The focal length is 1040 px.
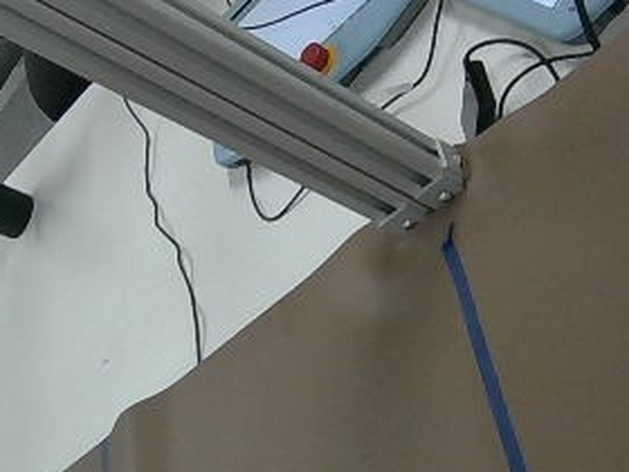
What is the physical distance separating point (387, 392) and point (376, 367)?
0.068 ft

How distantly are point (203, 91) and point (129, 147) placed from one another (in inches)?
30.57

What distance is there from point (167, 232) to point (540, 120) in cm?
61.0

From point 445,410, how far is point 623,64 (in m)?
0.229

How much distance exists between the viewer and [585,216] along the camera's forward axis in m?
0.599

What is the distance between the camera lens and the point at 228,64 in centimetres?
56.3

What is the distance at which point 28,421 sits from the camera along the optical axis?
1270mm

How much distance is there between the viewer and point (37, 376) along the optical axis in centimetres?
129.1

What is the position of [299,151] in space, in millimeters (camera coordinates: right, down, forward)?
(-9, -51, 621)

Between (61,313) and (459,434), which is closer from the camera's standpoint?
(459,434)

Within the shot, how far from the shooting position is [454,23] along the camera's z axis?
0.906 metres

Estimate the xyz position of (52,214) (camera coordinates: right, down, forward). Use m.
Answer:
(-0.365, -0.030, 1.432)

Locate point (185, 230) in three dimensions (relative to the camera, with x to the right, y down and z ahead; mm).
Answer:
(-143, -6, 1144)

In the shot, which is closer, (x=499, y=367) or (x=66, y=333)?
(x=499, y=367)

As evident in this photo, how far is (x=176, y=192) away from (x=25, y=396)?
0.343m

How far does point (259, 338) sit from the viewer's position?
0.789m

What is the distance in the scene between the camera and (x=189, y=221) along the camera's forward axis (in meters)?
1.142

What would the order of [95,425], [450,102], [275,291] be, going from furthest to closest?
[95,425] > [275,291] > [450,102]

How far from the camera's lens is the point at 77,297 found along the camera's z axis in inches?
50.62

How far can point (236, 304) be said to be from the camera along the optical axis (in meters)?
1.018

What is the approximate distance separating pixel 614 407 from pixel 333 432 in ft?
0.689

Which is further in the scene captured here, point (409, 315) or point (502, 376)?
point (409, 315)

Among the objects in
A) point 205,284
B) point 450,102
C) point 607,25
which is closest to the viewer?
point 607,25
